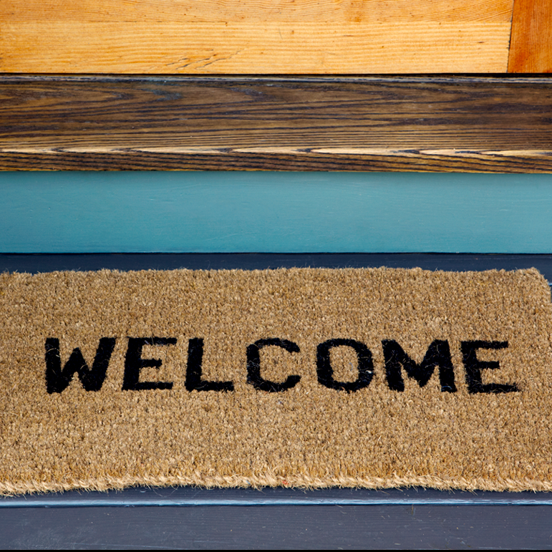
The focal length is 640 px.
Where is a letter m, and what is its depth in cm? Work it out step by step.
Position in the image: (419, 369)
Endpoints: (385, 362), (453, 369)
Size in pixels = sqrt((453 - 385)^2 + (369 - 362)^2) = 68 px
True size ≈ 8.5 cm
Distance from the camera = focal length * true size / size in pixels = 640 * 8.5 / 68 = 80.0 cm
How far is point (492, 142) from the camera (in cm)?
84.9
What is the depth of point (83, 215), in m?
0.918
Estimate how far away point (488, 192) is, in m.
0.904
